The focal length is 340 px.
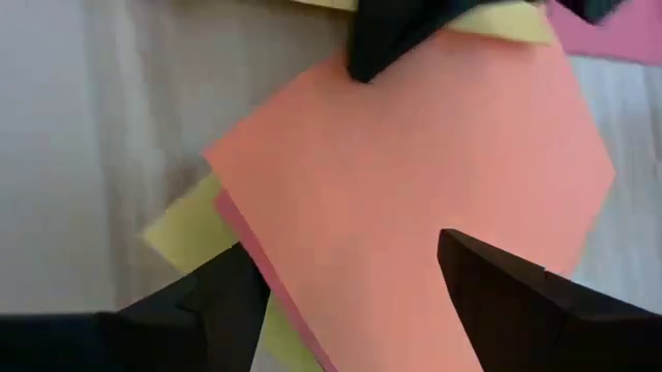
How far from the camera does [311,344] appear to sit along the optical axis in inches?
4.81

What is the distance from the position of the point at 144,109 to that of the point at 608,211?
0.32 m

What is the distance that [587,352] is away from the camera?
53 mm

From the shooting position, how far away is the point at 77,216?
0.10 metres

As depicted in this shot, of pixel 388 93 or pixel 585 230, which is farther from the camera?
pixel 585 230

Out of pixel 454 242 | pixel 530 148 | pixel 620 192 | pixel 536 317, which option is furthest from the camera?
pixel 620 192

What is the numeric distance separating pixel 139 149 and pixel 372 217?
90mm

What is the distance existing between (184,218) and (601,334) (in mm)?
115

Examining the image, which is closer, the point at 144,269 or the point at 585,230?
the point at 144,269

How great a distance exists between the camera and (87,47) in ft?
0.35

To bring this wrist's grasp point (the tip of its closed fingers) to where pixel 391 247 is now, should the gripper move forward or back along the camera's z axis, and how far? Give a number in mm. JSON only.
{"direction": "forward", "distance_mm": 33}

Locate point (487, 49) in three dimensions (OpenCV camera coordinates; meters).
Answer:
(0.094, -0.081, 0.196)

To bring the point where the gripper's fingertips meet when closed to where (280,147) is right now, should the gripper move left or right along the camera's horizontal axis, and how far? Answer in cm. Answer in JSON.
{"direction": "left", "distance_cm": 2.8}

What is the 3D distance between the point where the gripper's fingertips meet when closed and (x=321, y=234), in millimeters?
21

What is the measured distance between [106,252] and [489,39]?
0.722ft

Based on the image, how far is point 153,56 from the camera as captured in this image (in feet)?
0.38

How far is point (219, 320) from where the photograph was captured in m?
0.06

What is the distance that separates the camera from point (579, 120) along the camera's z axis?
24.6cm

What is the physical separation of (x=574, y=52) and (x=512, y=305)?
269mm

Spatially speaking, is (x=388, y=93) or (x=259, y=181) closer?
(x=259, y=181)

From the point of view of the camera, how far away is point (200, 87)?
0.12m

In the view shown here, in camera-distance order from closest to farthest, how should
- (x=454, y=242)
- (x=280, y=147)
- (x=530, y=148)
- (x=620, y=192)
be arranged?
(x=454, y=242) → (x=280, y=147) → (x=530, y=148) → (x=620, y=192)

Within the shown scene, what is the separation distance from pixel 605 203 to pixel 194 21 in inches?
11.98

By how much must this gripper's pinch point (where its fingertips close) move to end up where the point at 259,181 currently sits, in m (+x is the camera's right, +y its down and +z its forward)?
(-0.035, -0.020, 0.008)

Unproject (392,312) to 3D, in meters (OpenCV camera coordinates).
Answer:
(0.027, 0.052, 0.138)

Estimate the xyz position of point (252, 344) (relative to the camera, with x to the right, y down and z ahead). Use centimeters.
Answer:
(-1.9, 4.0, 8.5)

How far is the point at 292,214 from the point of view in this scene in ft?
0.40
